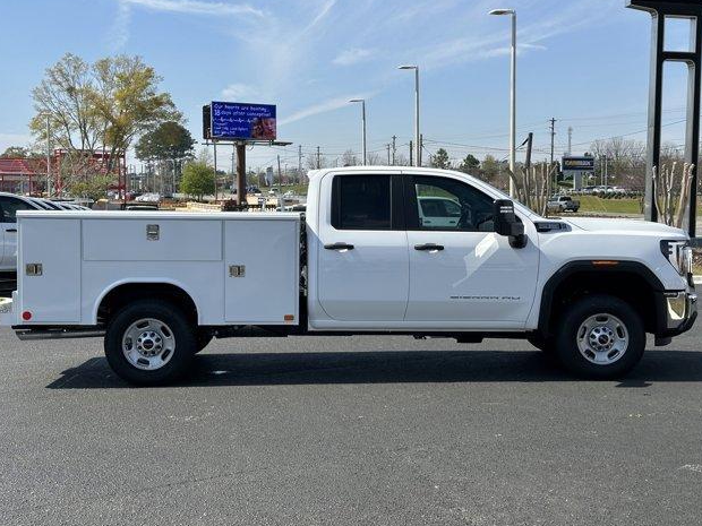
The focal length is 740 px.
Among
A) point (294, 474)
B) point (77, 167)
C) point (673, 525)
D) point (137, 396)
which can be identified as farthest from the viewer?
point (77, 167)

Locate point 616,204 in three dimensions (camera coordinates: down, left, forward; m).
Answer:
(-5.91, -26.65, 73.73)

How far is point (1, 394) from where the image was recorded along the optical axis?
6648mm

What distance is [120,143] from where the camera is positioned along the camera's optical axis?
6315cm

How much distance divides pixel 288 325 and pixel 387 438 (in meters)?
1.85

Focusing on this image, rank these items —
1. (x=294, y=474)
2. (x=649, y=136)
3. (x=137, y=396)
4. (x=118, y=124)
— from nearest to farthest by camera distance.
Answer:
1. (x=294, y=474)
2. (x=137, y=396)
3. (x=649, y=136)
4. (x=118, y=124)

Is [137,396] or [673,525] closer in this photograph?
[673,525]

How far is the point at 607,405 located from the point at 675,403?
0.62 metres

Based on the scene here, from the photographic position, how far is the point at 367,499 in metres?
4.28

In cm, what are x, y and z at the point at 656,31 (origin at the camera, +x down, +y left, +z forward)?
(-636, -836, 2011)

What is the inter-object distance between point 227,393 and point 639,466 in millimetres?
3543

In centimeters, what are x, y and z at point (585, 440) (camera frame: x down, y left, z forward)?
(128, -169, 529)

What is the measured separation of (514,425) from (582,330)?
176cm

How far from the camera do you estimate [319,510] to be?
4.13 metres

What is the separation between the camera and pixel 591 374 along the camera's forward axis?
6.98 metres

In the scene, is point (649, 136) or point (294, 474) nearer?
point (294, 474)

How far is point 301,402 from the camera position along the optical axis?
6350 mm

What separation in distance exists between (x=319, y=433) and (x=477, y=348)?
3.67 m

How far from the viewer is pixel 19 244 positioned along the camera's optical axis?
6.61 m

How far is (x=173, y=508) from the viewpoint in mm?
4174

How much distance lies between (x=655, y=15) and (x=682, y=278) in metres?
15.8

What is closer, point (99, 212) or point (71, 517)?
point (71, 517)

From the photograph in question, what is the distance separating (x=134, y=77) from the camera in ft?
203
